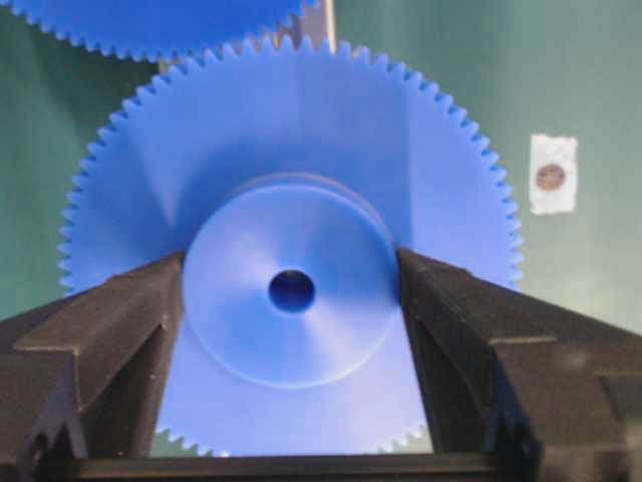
Prompt: What depth would a depth sensor at the camera report for point (165, 137) (centimetres)? Number only.
Response: 15.8

Prompt: How much extra depth does point (247, 250) have over point (452, 398) (centimetres)? Number only.
Response: 2.3

Prompt: Tell me the distance between point (219, 291) and point (261, 270). In centimetres, please. Number only.
Response: 1.2

Prompt: Looking at this photo, what's the depth of point (560, 350) (centimetres)? Number only.
Response: 9.4

Prompt: What distance separates point (219, 291) from the camera (centimetres)? Number only.
Response: 15.6

Prompt: Is point (261, 270) nearer the camera than point (121, 49) is? Reply YES or NO.
Response: YES

Prompt: How far would I have to move to get from point (452, 398) to point (560, 350) in a straight line (centimetres)? Number only.
Response: 3.9

